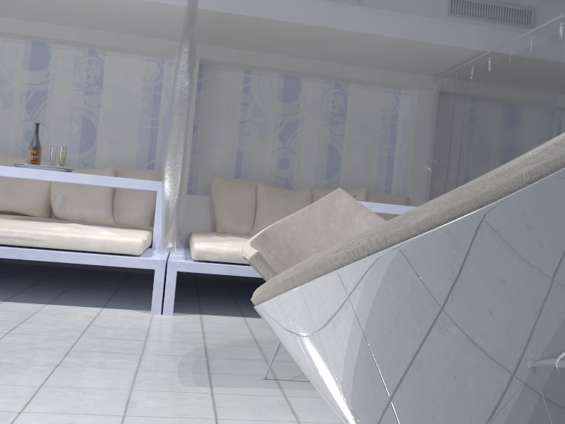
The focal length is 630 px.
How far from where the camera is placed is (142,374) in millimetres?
2220

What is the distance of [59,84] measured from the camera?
547cm

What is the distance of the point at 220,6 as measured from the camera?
4.48 m

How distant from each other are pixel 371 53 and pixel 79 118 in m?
2.57

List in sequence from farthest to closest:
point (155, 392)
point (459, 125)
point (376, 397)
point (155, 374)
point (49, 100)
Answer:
point (49, 100)
point (459, 125)
point (155, 374)
point (155, 392)
point (376, 397)

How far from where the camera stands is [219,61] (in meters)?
5.49

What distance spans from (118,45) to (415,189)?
2905mm

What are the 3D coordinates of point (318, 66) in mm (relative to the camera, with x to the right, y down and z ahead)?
(324, -1301, 5612)

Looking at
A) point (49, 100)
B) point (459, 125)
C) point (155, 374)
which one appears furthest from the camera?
point (49, 100)

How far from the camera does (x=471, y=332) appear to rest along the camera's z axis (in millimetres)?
749

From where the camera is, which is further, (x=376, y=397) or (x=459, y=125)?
(x=459, y=125)

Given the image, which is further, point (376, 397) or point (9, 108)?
point (9, 108)

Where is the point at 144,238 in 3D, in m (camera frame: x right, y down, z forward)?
(-0.79, 0.15, 3.63)

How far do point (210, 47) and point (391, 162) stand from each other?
6.48ft

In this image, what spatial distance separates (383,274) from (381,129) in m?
5.28

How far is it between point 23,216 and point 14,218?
20.3 inches

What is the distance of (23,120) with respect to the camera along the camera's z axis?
543cm

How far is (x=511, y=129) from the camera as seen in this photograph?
4.24 meters

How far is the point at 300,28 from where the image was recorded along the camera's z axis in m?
4.68

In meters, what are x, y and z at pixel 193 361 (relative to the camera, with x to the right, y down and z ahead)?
(-0.35, 0.59, 2.46)

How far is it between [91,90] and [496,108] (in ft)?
11.1

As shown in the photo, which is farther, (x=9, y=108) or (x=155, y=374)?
(x=9, y=108)

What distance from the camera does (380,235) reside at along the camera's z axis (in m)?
0.75
